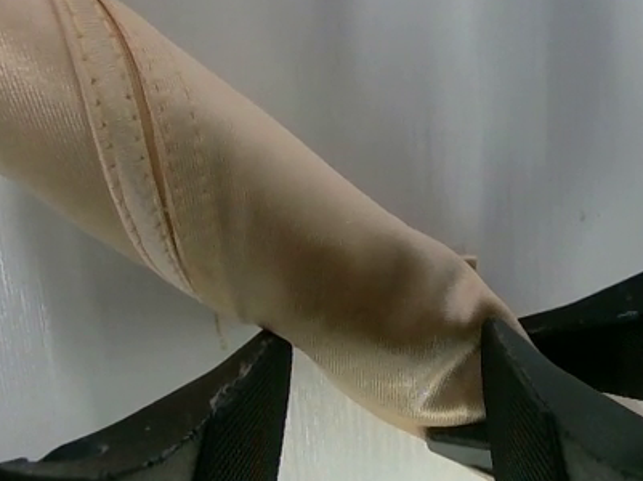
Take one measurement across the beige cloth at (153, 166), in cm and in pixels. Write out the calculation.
Real span: about 3.9 cm
Opposite edges: (105, 241), (214, 75)
Span in the image = sqrt((214 - 105)^2 + (241 - 75)^2) = 199 px
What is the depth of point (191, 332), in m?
0.147
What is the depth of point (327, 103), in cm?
15.5
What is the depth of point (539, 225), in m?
0.196
